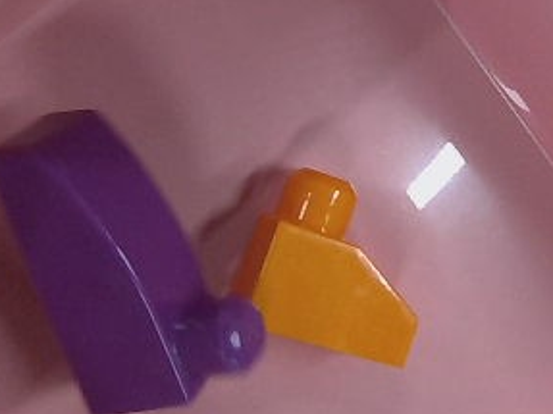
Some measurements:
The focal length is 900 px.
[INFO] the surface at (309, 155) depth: 34.3 centimeters.
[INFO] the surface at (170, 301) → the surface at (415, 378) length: 12.6 centimeters.
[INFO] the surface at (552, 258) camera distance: 37.4 centimeters.
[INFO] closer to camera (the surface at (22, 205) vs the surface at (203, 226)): The surface at (22, 205).
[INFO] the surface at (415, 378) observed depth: 36.6 centimeters.
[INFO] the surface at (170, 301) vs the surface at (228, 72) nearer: The surface at (170, 301).
